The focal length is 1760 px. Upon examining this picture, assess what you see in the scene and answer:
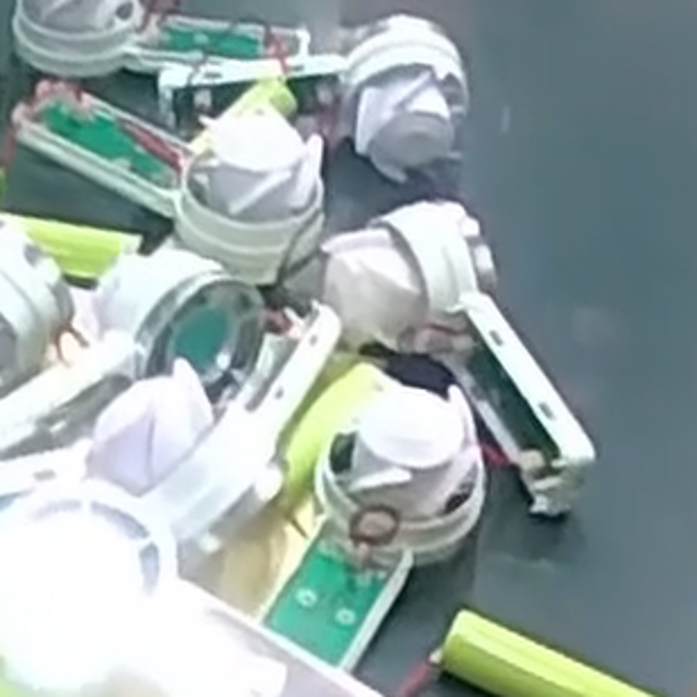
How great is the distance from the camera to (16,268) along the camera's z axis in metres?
0.429

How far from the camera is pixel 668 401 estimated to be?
0.481 metres

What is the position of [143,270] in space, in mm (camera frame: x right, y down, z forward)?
(-52, -20, 442)

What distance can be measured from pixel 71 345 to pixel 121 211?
6.2 cm

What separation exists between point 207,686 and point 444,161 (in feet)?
0.707

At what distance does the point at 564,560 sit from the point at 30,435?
5.25 inches

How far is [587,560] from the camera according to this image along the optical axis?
0.437 m

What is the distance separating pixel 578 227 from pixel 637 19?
12.4 centimetres

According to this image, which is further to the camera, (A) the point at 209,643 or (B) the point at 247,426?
(B) the point at 247,426

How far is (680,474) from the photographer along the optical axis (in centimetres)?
46.2

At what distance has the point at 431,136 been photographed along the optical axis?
0.519 m

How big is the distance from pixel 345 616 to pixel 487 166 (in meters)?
0.185

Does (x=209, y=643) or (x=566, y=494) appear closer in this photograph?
(x=209, y=643)

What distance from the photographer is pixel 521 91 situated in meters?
0.570

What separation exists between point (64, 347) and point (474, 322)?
105 millimetres

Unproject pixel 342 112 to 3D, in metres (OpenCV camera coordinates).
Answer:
(-0.002, -0.072, 0.532)

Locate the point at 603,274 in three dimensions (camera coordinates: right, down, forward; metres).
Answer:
(0.074, -0.021, 0.513)

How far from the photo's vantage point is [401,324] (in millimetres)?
455

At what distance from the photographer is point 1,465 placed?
0.401 metres

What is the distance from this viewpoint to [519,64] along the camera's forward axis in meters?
0.577
